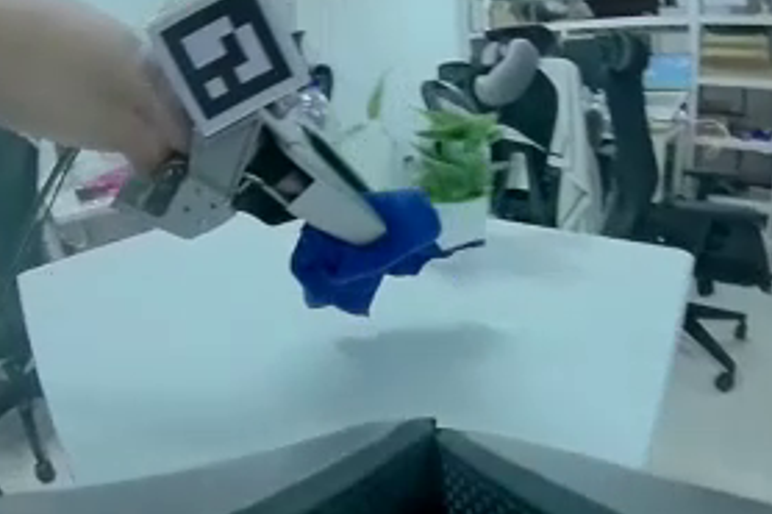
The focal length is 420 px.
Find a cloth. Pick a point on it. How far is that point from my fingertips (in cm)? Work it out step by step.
Where the fingertips would meet: pixel (424, 413), depth ~ 10.7 cm
Cloth: pixel (337, 273), depth ~ 28.5 cm
Ahead = object depth - fingertip depth = 28.5 - 10.7 = 17.8 cm
Right of the fingertips ~ -7.2 cm
Down from the fingertips ~ -1.3 cm
Total distance = sqrt(ahead**2 + right**2 + down**2) = sqrt(17.8**2 + (-7.2)**2 + (-1.3)**2) = 19.2 cm
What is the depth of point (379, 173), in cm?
299.9
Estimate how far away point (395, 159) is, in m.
3.100
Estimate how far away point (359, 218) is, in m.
0.273
